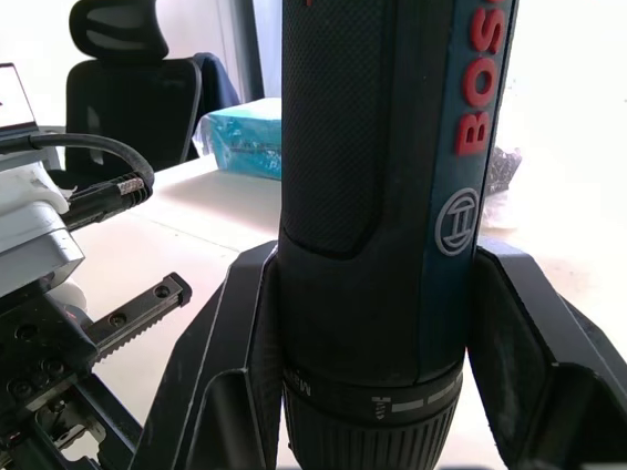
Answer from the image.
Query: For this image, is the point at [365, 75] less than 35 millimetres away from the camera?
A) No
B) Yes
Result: A)
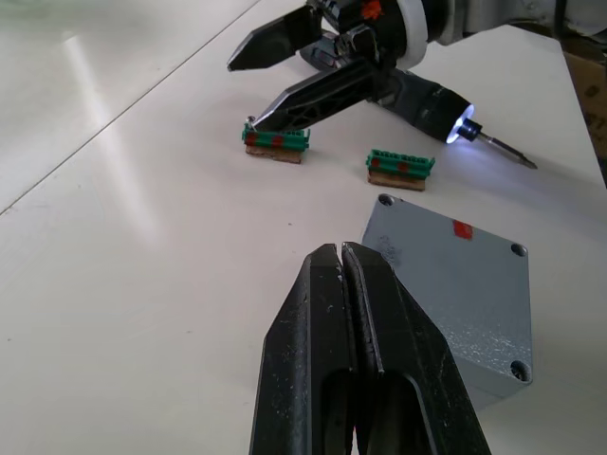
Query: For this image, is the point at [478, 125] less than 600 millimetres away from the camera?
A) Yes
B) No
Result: A)
